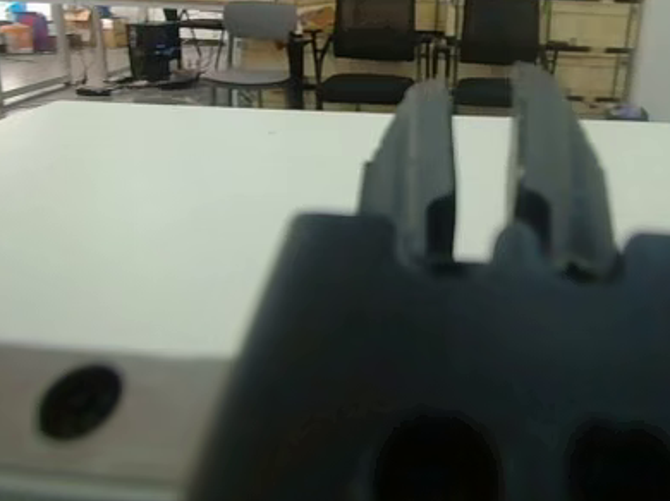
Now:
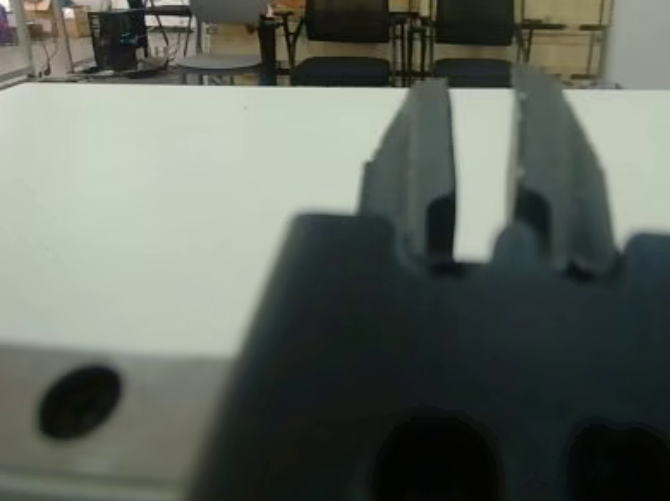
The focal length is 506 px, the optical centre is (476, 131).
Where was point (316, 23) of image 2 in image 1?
[344, 40]
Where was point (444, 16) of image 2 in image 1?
[469, 36]
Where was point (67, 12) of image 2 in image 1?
[106, 23]
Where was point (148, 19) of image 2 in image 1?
[183, 32]
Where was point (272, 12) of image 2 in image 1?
[301, 29]
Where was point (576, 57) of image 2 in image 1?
[601, 80]
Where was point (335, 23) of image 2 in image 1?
[363, 40]
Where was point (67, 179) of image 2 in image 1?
[91, 203]
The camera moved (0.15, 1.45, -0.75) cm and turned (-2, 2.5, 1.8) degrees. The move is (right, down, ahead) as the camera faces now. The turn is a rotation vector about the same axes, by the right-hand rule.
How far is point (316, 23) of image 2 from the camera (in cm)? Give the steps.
Same point in image 1: (344, 40)
Lens distortion: small
Without the rotation = (344, 40) rotated by (2, -2.5, -1.8) degrees = (316, 25)
Parallax in y = 25 − 23 = 2 px, too small to triangulate
Estimated depth ≈ 250.0 cm
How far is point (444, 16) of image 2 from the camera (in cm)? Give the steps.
Same point in image 1: (469, 36)
Lens distortion: small
Without the rotation = (469, 36) rotated by (2, -2.5, -1.8) degrees = (443, 18)
Parallax in y = 18 − 16 = 2 px, too small to triangulate
Estimated depth ≈ 260.9 cm
